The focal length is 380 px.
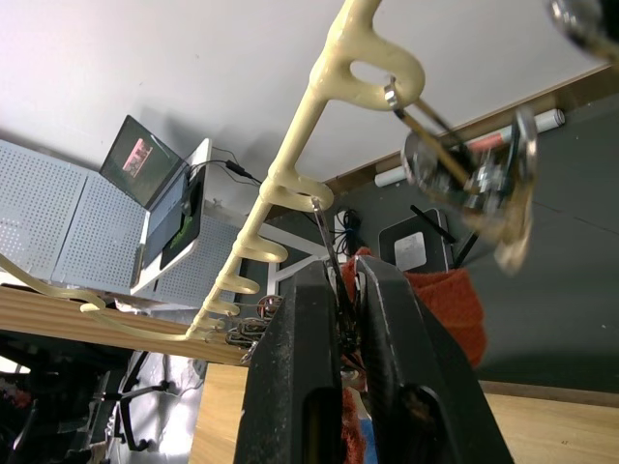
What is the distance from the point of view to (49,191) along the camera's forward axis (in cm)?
149.4

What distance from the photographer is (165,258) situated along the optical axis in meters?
1.182

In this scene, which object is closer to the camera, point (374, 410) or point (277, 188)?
point (374, 410)

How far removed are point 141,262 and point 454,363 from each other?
143.6cm

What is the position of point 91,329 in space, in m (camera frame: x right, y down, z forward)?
(-0.268, 0.122, 0.460)

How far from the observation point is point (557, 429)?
247 mm

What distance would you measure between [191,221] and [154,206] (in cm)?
37.0

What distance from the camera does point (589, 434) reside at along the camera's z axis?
0.769 ft

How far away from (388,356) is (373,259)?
0.034 meters

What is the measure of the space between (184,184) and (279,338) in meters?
1.208

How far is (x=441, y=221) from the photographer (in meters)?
1.050

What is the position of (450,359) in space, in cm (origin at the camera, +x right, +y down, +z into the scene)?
(2.4, 2.2, 6.5)

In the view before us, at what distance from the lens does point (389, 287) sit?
0.263 ft

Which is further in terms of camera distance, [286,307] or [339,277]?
[339,277]

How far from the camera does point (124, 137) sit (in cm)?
125.8

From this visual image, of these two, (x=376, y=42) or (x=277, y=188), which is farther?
(x=277, y=188)

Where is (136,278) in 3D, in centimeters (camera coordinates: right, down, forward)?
(-63.4, 17.9, 137.8)

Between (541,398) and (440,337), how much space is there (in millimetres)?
253

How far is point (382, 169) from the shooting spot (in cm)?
133.9

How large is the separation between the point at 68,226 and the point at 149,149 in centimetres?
58.4

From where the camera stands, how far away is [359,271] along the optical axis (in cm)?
9.7
